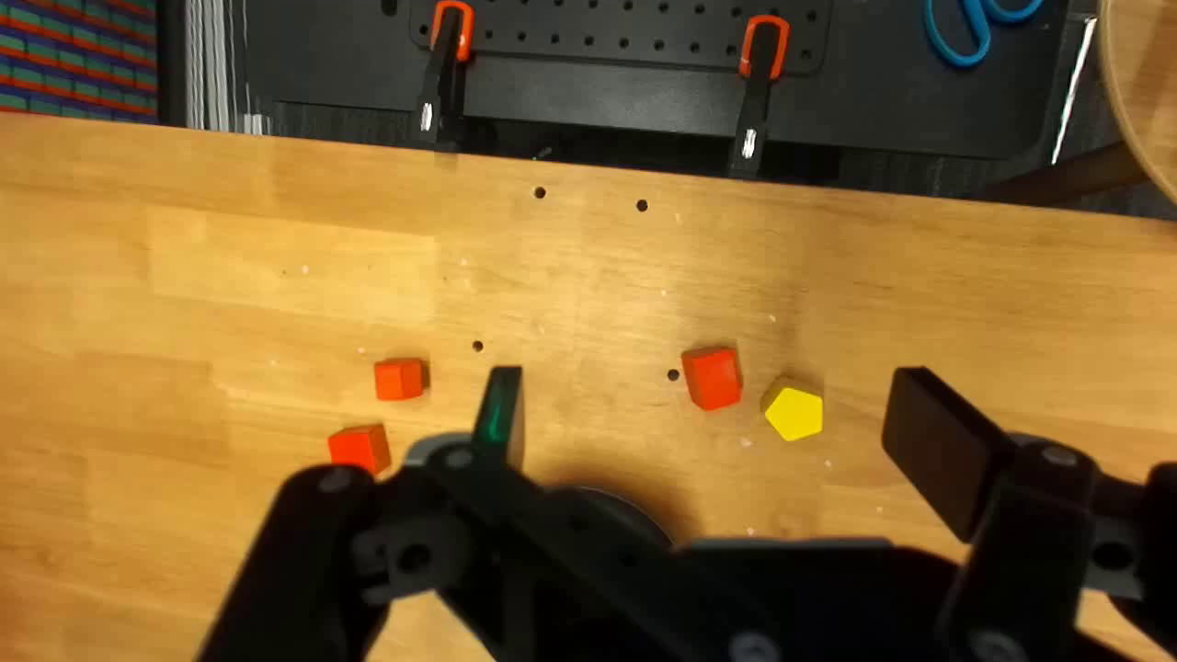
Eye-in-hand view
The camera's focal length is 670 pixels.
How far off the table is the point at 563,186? approximately 0 cm
